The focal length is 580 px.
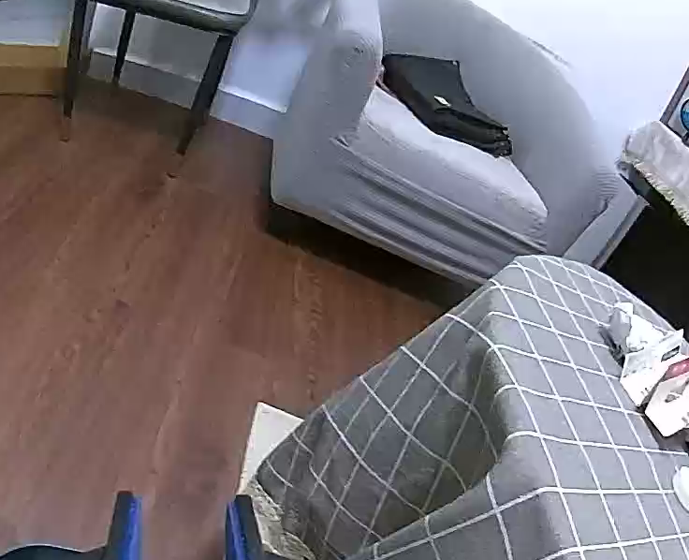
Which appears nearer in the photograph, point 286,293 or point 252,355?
point 252,355

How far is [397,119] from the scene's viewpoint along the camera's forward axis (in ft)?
4.025

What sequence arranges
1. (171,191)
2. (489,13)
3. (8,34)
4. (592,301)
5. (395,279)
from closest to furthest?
1. (592,301)
2. (171,191)
3. (395,279)
4. (489,13)
5. (8,34)

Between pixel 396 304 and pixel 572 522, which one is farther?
pixel 396 304

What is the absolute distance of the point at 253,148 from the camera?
5.447ft

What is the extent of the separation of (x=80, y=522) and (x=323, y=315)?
0.666 meters

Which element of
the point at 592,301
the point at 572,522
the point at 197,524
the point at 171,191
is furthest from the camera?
the point at 171,191

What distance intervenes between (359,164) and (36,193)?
677mm

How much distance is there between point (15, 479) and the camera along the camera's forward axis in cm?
61.2

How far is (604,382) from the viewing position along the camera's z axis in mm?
380

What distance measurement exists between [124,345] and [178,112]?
1.012m

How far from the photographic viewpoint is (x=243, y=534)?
0.356 ft

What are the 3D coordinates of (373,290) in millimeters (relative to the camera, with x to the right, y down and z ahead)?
(68, 24, 1333)

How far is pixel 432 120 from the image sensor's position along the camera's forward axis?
127.9 cm

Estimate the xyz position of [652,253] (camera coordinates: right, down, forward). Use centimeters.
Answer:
(98.5, -11.7, 163.3)

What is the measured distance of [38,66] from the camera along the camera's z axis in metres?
1.378

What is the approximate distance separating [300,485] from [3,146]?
3.790 feet

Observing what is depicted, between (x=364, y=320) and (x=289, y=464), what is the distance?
0.742 m

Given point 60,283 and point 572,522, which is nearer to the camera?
point 572,522

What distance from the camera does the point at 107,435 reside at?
731 mm

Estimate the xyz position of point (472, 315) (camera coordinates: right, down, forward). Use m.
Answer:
(0.087, 0.021, 0.383)

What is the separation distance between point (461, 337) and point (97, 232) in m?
0.899

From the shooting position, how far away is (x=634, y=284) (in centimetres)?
169.5
